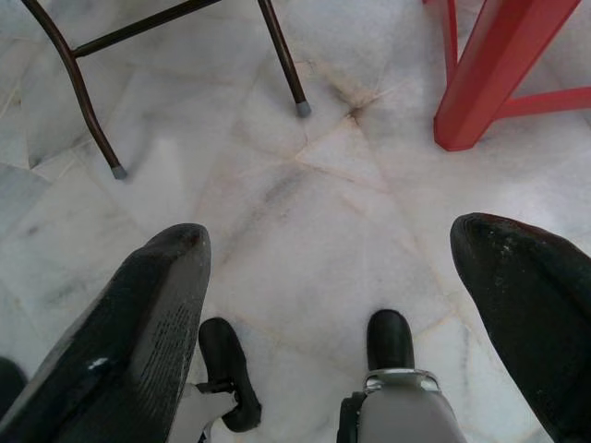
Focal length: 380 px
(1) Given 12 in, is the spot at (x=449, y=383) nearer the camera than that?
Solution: No.
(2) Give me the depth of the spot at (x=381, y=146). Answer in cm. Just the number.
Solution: 67.2
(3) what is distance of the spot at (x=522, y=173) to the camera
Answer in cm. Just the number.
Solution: 61.3
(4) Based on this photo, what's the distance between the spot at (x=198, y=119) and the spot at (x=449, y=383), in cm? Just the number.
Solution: 66.4
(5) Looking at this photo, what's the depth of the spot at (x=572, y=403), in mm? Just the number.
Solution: 65
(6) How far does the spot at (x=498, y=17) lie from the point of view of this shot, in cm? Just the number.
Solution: 38.1
